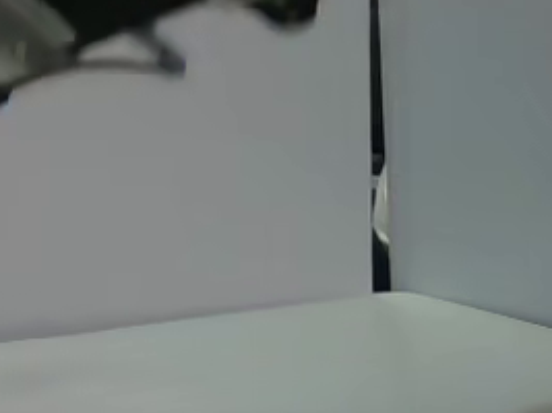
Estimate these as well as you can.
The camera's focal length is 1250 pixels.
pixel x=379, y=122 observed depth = 103.4 centimeters
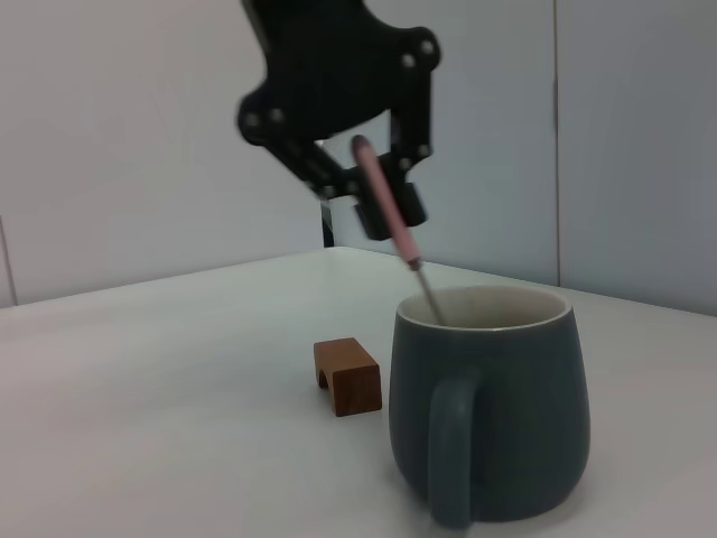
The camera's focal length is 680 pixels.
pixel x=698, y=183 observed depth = 54.6 centimeters
